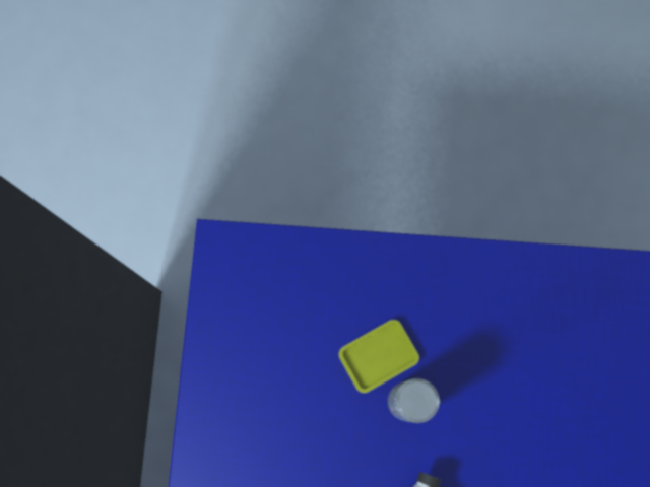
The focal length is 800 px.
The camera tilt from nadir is 11 deg.
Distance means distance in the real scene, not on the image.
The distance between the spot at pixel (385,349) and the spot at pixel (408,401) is 15 centimeters.
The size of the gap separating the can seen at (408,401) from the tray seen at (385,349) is 1 centimeter.
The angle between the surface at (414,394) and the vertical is 90 deg.
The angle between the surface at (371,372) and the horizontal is 0 deg.
